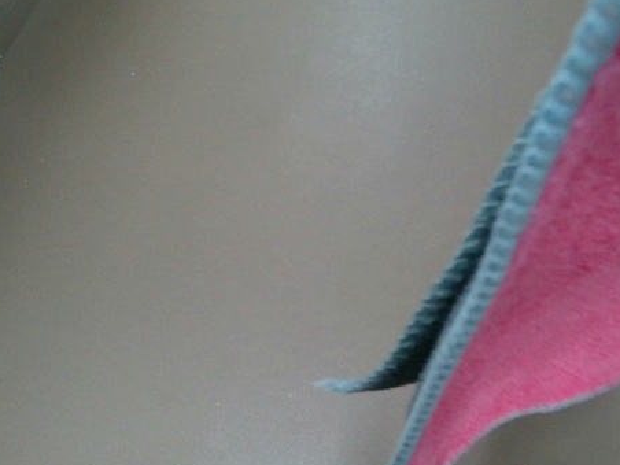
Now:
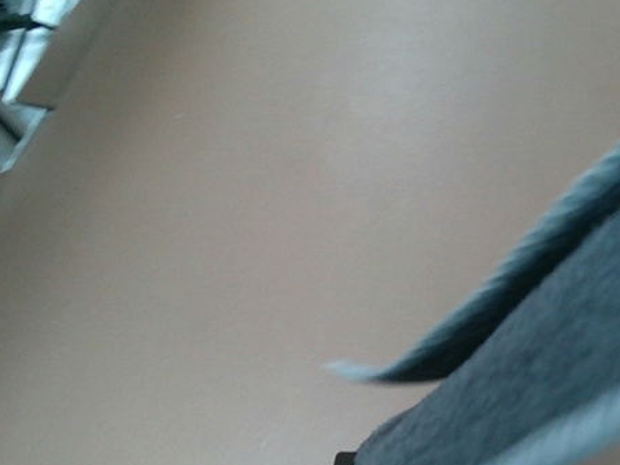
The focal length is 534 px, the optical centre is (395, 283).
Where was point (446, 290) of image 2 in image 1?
[406, 248]
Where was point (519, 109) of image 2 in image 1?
[483, 68]
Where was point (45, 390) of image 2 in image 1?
out of view
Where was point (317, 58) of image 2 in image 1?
[277, 16]
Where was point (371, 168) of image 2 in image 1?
[330, 127]
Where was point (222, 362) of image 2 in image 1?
[175, 323]
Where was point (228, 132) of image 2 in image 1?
[183, 91]
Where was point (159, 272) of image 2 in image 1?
[110, 232]
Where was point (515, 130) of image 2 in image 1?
[478, 90]
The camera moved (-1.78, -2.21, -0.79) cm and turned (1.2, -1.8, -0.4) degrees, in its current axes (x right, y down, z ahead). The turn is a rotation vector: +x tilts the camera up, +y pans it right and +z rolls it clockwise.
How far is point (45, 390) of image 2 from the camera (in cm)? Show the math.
Same point in image 1: out of view, so can't triangulate
Depth ≈ 37.1 cm
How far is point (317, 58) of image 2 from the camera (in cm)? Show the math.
Same point in image 1: (277, 16)
Lens distortion: small
With the camera's turn undone = (277, 16) rotated by (-1.2, 1.8, 0.4) degrees = (297, 31)
Shift in y = 31 − 58 = -27 px
Pixels from centre = 31 − 283 = -252 px
Depth = (focal length × move down − pixels from centre × move ahead) / shift = (534 × (-2.21) − (-252) × (-0.79)) / (-27) = (-1180.14 − 199.08) / (-27) = -1379.22 / (-27) = 51.1 cm
